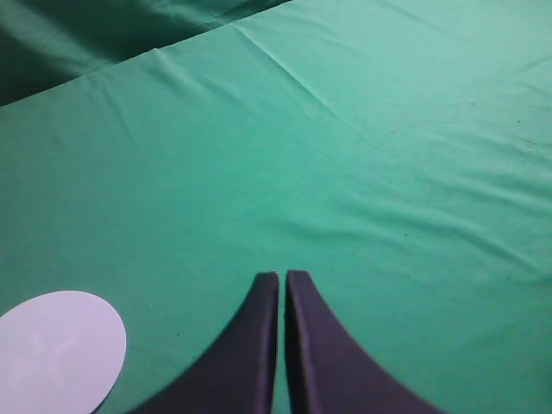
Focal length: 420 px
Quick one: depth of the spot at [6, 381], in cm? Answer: About 32 cm from the camera.
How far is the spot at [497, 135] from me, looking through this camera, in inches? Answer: Maybe 18 in.
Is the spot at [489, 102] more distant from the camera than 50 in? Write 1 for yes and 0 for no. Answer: 0
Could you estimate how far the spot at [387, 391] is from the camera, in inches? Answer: Roughly 3 in.
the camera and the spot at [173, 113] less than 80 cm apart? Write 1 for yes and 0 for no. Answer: 1
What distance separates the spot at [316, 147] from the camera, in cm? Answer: Around 48 cm.
